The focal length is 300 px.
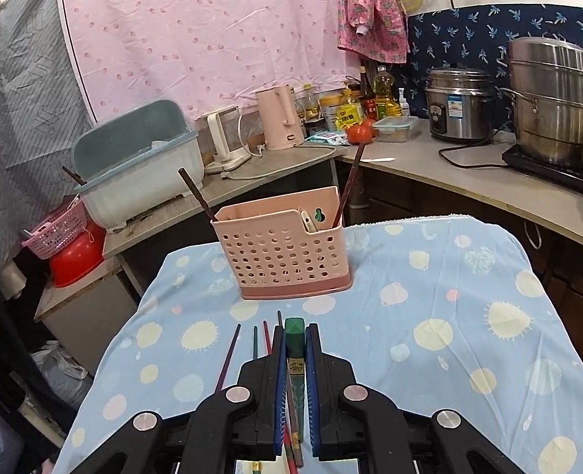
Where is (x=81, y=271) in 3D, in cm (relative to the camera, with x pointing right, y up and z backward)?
(-67.7, -9.4, -79.0)

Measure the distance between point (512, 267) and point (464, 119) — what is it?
664mm

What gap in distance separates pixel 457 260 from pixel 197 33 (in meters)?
1.121

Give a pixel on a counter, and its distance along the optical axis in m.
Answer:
(450, 183), 0.640 m

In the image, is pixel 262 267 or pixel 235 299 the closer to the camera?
pixel 262 267

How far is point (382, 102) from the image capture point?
1.140 metres

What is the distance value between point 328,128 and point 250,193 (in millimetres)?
471

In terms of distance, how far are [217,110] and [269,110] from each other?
19.6 centimetres

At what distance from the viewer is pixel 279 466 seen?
0.788 feet

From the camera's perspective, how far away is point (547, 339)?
25.0 centimetres

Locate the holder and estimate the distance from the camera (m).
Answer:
(285, 251), 0.431 m

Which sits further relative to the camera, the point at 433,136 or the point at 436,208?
the point at 433,136

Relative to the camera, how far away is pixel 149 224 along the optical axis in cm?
77.2

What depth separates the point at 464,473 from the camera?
38mm

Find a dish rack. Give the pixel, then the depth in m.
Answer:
(134, 163), 0.745 m

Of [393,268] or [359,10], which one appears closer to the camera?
[393,268]

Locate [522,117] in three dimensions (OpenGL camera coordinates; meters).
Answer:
(0.585, 0.323, -0.558)

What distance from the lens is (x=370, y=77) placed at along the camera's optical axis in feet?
3.816

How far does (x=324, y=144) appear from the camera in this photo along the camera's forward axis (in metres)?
1.053

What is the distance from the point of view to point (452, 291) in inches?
14.85

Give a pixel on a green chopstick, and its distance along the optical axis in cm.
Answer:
(295, 348), 11.3 cm
